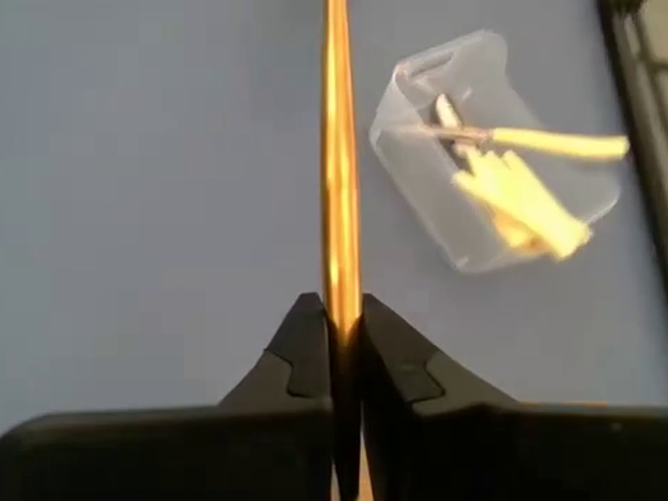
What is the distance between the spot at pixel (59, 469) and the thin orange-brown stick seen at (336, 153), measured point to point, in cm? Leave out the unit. 8.0
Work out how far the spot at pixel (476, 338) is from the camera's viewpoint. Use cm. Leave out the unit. 41.9
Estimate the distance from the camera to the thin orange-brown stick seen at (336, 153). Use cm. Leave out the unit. 10.0
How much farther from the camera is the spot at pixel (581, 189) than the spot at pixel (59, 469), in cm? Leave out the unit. 44.5
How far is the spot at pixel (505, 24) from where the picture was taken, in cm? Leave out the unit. 58.0
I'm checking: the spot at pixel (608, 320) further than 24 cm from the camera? yes
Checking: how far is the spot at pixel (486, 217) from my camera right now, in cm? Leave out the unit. 37.4
